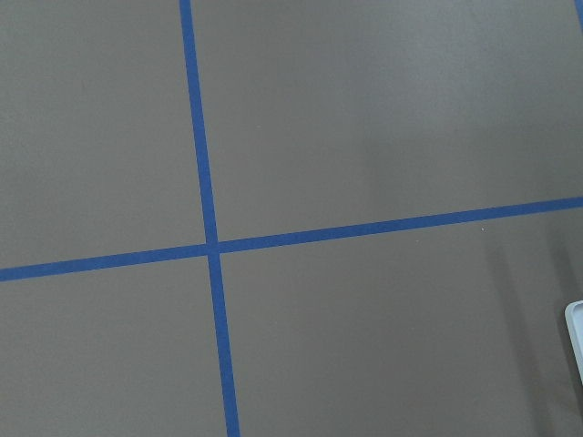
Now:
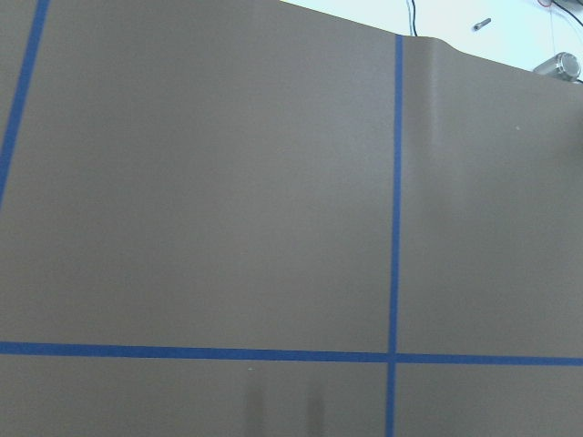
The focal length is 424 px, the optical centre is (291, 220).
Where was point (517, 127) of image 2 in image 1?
out of view
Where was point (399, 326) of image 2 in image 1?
out of view
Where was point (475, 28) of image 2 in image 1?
out of view
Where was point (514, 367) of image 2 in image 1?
out of view
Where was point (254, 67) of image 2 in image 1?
out of view
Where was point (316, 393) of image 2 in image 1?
[558, 243]
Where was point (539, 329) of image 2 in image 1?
out of view
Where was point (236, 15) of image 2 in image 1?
out of view
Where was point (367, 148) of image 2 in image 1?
out of view
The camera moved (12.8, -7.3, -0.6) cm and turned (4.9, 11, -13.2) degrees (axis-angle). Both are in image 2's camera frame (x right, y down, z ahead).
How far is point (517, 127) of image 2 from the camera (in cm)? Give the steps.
Match in image 1: out of view, so can't triangulate
Depth by eye ~ 58.4 cm
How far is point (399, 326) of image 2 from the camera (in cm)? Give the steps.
Match in image 1: out of view, so can't triangulate
Depth by eye ~ 47.3 cm
